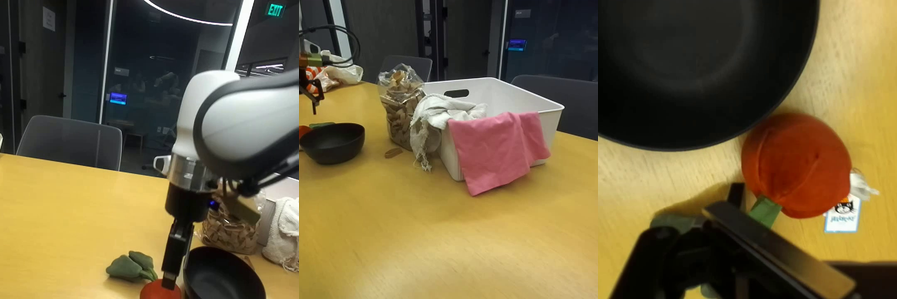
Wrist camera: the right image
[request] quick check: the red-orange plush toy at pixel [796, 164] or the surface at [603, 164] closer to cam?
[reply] red-orange plush toy at pixel [796, 164]
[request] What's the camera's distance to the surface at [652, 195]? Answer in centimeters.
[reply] 27
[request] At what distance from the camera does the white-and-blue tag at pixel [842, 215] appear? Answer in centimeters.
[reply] 29
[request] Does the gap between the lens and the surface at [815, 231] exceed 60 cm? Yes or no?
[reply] no
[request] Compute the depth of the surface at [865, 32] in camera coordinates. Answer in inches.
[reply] 10
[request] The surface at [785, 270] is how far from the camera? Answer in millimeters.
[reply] 81
